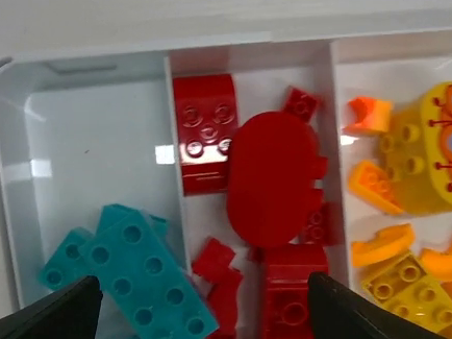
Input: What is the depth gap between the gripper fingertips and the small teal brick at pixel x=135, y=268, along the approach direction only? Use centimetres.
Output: 2.2
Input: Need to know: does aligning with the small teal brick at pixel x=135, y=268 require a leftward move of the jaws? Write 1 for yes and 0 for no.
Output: 1
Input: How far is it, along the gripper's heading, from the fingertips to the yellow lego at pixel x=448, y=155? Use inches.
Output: 2.8
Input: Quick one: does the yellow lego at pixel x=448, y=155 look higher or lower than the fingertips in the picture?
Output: higher
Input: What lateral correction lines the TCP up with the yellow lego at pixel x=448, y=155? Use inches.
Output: 4.6 right
